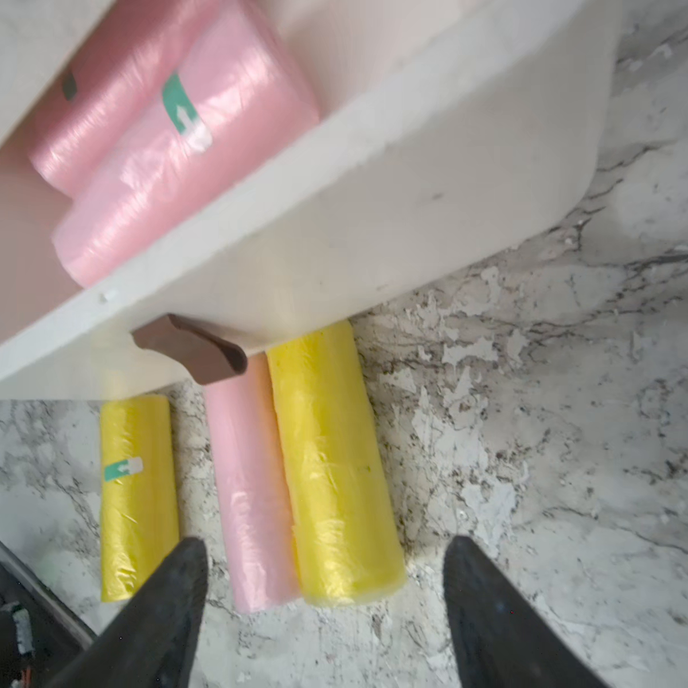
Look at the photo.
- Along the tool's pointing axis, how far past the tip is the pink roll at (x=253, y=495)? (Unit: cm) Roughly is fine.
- Approx. 9cm.
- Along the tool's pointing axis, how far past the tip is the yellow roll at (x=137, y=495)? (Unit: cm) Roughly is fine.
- Approx. 13cm.
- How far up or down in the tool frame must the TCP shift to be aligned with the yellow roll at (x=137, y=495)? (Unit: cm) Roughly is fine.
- Down 12cm.
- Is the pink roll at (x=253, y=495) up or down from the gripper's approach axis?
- Down.
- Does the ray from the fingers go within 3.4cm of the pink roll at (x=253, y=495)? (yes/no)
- no
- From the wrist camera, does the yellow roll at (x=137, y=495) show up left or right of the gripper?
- Left.
